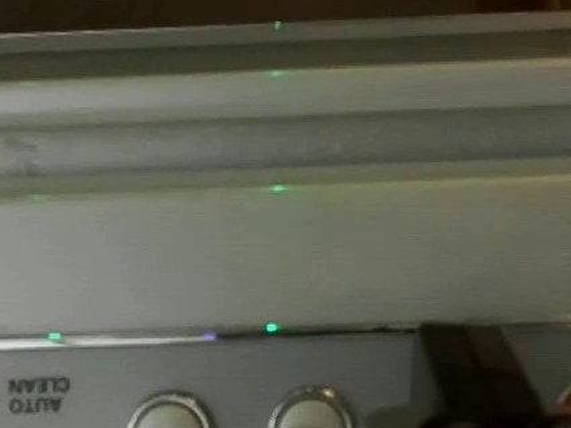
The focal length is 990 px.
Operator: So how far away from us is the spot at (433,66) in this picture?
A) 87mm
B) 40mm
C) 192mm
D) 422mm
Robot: C) 192mm
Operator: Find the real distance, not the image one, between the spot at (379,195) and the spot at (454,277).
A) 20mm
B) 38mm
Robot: A) 20mm
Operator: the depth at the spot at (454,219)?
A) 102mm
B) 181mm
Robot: B) 181mm
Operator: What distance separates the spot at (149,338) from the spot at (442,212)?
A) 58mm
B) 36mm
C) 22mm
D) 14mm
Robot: A) 58mm
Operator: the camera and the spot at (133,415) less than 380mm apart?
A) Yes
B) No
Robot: A) Yes
